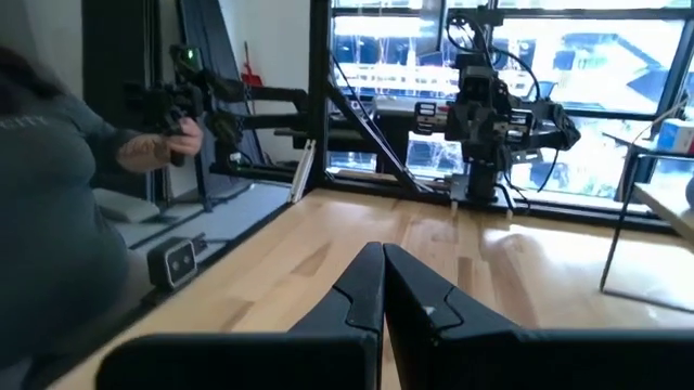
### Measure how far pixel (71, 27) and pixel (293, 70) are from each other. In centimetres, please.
Approximately 174.3 centimetres.

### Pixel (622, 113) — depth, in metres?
Approximately 3.182 metres.

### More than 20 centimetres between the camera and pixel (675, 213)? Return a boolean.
True

